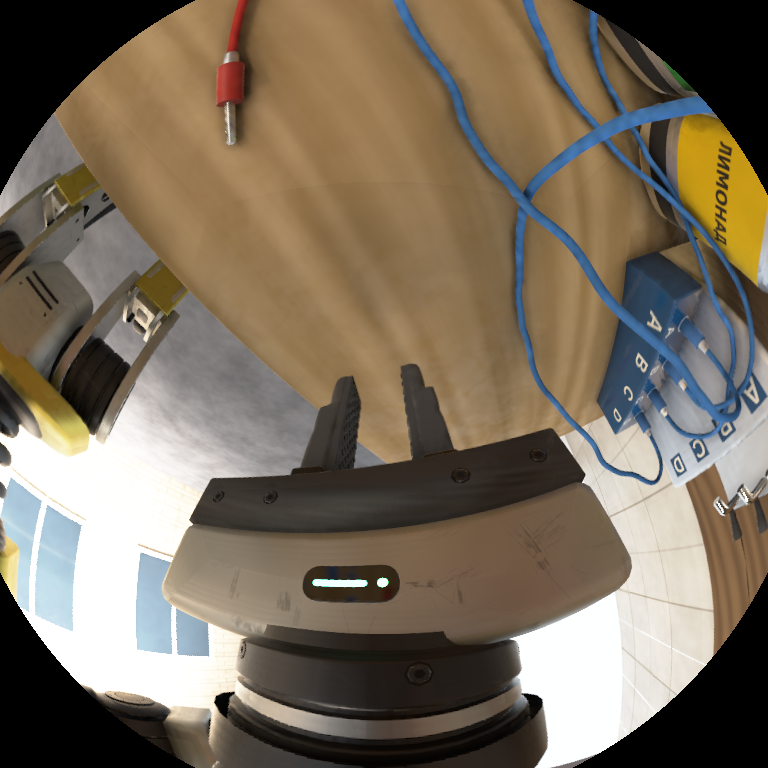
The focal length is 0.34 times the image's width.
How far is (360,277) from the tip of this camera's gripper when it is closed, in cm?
7.9

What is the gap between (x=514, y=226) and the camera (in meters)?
0.143

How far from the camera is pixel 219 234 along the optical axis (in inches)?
5.11

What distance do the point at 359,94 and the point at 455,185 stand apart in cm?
8.3

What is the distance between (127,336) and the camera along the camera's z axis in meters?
0.964

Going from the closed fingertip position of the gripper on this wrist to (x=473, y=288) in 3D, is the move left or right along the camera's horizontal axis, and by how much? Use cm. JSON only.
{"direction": "right", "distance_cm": 7.1}

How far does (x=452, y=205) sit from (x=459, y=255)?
0.037 meters

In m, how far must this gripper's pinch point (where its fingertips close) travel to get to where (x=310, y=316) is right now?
0.085

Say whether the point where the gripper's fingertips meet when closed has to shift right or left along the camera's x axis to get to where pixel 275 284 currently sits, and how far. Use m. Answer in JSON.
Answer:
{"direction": "left", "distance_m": 0.076}

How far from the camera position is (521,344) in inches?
8.96

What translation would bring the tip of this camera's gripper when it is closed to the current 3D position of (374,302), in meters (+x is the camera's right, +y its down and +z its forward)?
(-0.005, -0.062, 0.034)

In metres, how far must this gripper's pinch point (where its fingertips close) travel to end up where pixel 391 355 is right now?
0.080

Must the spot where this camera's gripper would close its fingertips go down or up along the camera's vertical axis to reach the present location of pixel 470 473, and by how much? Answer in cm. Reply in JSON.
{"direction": "down", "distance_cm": 2.1}

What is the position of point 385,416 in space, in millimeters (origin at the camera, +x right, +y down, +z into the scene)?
(2, 38, 297)

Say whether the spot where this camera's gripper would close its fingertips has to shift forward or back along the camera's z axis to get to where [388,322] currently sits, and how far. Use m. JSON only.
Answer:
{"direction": "forward", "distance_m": 0.049}

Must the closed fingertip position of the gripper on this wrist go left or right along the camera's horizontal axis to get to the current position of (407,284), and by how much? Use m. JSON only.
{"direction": "right", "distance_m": 0.019}

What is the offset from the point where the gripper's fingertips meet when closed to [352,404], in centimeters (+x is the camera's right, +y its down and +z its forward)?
(-1.4, 1.0, -2.0)

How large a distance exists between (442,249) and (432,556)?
174 mm

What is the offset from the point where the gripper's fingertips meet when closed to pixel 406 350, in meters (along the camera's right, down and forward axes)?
(0.022, -0.030, 0.072)

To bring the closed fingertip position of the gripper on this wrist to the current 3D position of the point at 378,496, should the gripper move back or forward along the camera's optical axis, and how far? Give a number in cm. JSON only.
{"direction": "back", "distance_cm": 9.6}
